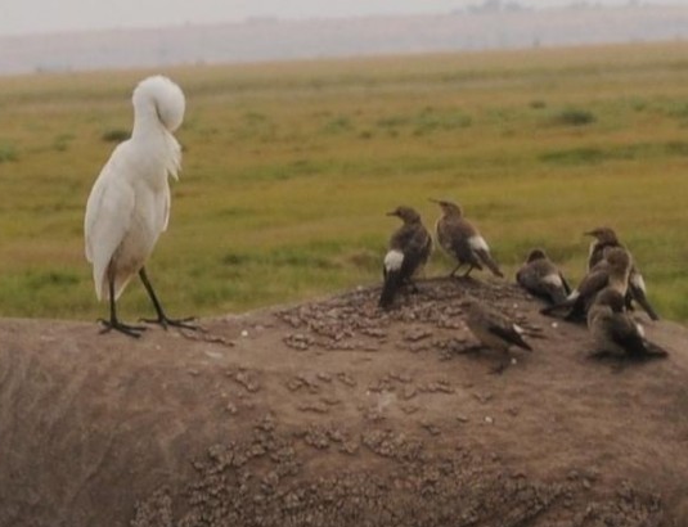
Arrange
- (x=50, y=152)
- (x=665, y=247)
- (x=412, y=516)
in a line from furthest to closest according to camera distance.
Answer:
(x=50, y=152) → (x=665, y=247) → (x=412, y=516)

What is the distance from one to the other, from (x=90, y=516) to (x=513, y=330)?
1.50m

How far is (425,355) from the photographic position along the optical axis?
10.8 metres

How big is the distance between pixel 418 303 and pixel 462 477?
2163 mm

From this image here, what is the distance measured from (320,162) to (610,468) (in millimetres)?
49724

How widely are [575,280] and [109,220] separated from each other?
15.2m

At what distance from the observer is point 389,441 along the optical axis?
990 centimetres

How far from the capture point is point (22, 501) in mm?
9954

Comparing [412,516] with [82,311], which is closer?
[412,516]

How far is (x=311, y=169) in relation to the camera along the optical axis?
57.4 metres

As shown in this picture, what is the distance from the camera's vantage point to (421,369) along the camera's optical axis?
34.8 feet

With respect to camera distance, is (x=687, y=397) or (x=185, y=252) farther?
(x=185, y=252)

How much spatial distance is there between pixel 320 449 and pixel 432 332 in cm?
130

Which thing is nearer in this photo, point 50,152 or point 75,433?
point 75,433

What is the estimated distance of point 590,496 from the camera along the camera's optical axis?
30.8ft

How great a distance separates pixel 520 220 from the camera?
3971 centimetres

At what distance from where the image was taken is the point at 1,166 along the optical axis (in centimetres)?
6434

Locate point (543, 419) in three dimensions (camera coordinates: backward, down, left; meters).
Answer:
(-9.93, 0.46, -0.59)

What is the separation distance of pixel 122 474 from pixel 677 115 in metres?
66.3

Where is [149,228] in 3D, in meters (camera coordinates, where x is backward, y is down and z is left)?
(-13.41, -0.14, 0.78)

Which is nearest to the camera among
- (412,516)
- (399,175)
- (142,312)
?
(412,516)

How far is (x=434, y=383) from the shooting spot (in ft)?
34.1

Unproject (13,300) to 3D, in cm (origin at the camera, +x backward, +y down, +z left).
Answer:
(-3010, 33, 296)
